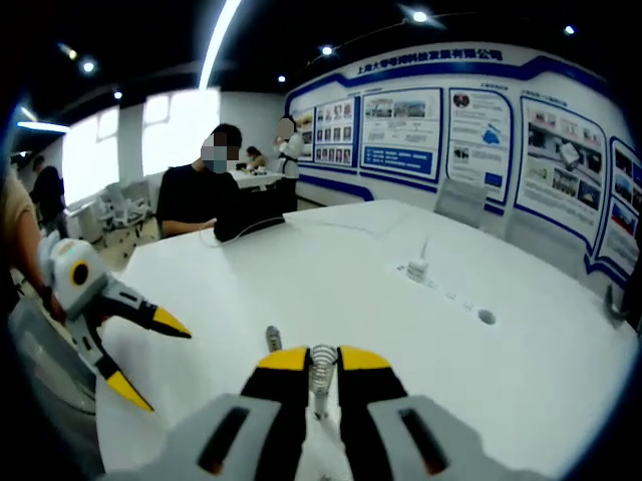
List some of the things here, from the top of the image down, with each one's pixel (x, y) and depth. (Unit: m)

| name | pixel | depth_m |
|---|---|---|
| blue white wall poster | [304, 119] | 3.543 |
| blue white wall poster | [335, 121] | 2.874 |
| blue white wall poster | [401, 131] | 2.032 |
| blue white wall poster | [479, 142] | 1.350 |
| grey chair | [463, 202] | 1.509 |
| white power plug | [416, 270] | 0.371 |

